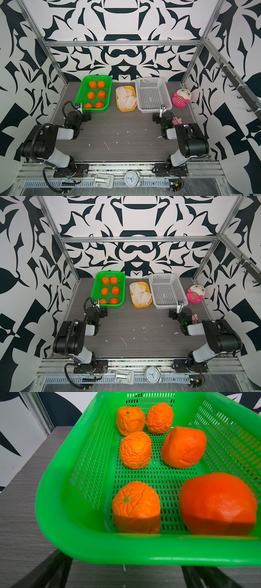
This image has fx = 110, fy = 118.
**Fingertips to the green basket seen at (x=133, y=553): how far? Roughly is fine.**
4 centimetres

